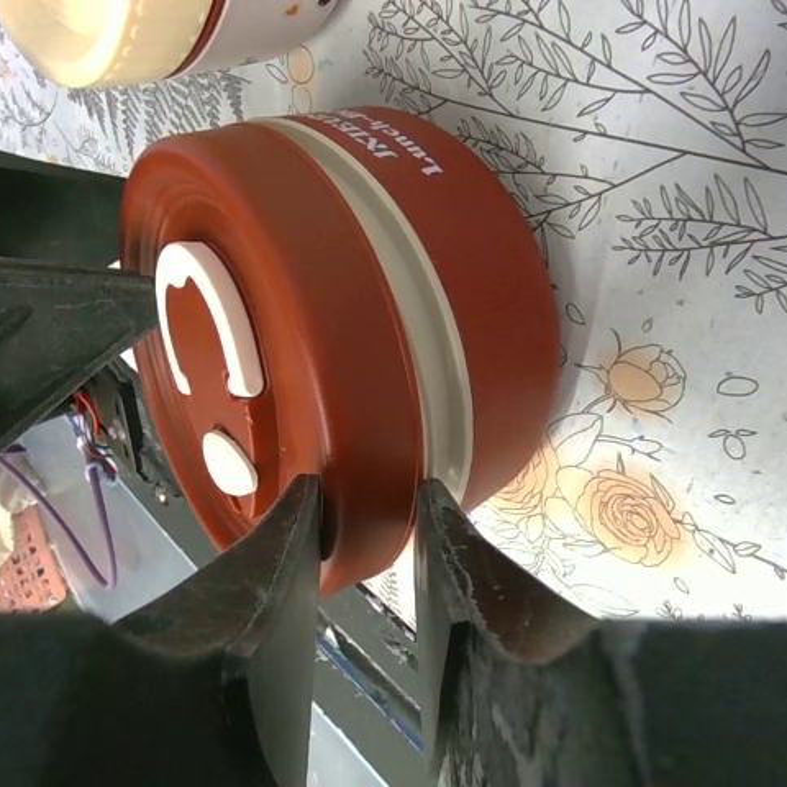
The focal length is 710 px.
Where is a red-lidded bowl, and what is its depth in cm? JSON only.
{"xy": [348, 353], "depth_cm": 13.3}
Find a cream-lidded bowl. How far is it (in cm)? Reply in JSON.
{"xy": [97, 41], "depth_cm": 15.7}
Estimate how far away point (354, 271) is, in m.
0.136
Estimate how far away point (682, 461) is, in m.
0.160
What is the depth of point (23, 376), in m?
0.185
